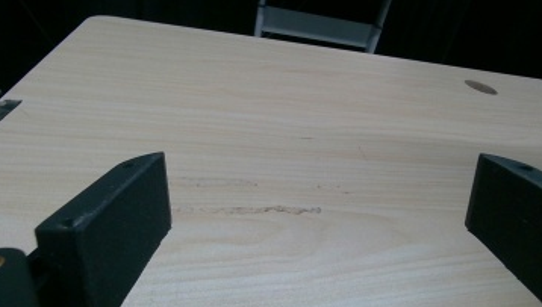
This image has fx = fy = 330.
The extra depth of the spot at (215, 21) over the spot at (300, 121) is 71.0 inches.
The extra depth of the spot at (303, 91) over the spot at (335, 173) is 4.2 inches.
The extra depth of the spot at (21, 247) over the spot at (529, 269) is 3.2 inches.
